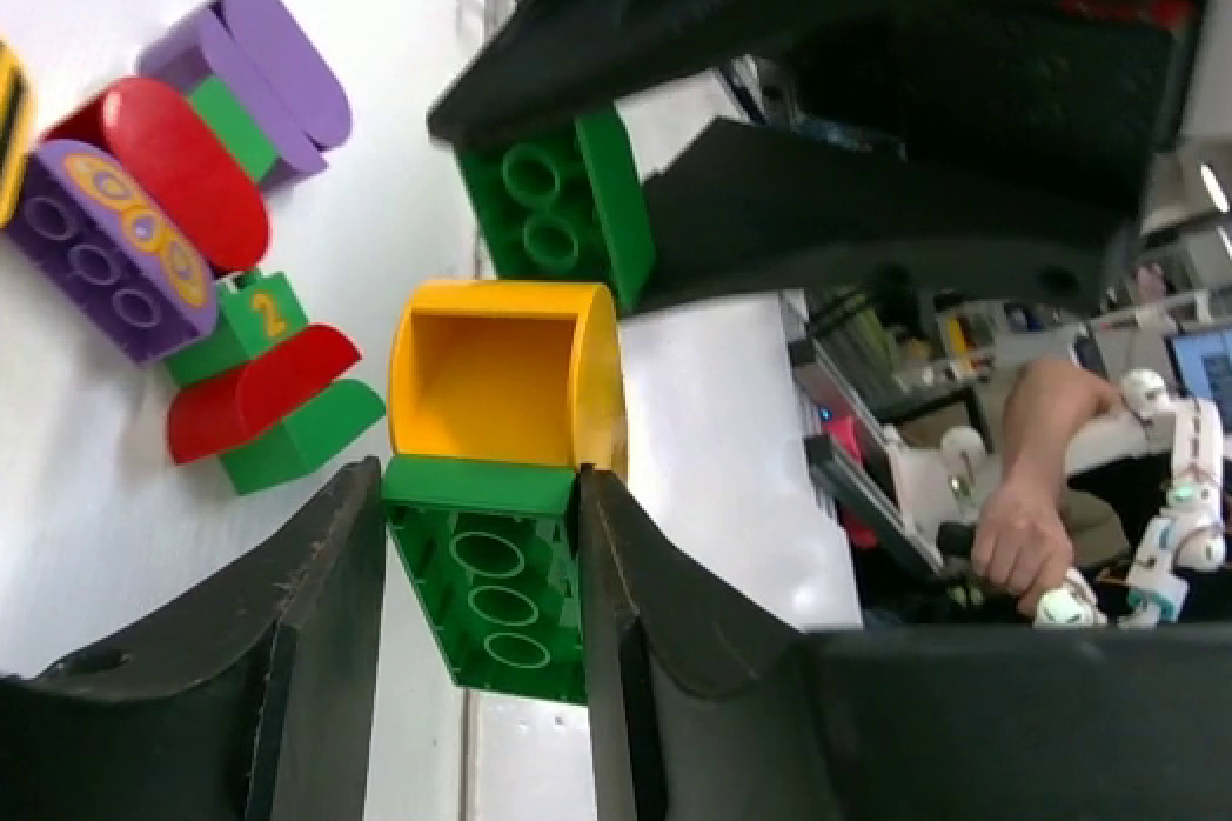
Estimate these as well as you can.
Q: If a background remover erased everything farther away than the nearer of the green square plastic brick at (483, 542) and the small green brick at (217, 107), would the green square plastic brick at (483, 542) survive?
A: Yes.
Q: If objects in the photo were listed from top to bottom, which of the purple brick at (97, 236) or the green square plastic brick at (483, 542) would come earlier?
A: The purple brick.
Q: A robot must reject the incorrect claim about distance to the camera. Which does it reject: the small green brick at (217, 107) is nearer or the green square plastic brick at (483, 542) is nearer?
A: The small green brick is nearer.
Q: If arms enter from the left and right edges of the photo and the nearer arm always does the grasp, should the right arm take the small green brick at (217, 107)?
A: No.
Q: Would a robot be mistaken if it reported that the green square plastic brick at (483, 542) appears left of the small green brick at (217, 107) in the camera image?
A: Yes.
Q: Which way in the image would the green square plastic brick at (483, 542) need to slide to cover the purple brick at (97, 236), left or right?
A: Left.
